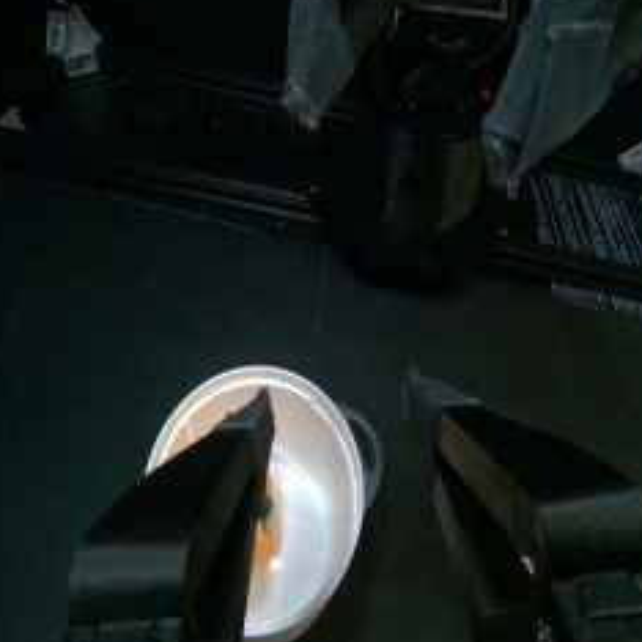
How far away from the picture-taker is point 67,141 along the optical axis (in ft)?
1.563

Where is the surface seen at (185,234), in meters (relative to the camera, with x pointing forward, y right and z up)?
(0.432, -0.135, 0.064)

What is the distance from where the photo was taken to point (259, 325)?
38.1 centimetres

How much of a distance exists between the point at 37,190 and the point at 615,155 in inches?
27.84

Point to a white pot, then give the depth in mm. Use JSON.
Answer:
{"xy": [325, 448], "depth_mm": 270}

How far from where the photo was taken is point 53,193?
44.5cm

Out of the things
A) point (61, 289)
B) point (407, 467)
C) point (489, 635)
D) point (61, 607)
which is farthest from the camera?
point (61, 289)

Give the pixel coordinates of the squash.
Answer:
(267, 508)

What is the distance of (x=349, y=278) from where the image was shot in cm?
42.2

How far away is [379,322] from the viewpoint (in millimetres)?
396

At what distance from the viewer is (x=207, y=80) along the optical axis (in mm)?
598

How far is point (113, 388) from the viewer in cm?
33.4

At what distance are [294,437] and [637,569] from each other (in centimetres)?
22.9

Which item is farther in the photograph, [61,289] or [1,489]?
[61,289]

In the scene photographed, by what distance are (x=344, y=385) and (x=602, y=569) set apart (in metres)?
0.288

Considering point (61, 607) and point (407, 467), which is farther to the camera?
point (407, 467)

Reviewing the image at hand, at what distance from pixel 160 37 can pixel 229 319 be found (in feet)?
1.342

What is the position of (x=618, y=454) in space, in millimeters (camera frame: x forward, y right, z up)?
(347, 249, -83)

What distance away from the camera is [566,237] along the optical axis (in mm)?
489
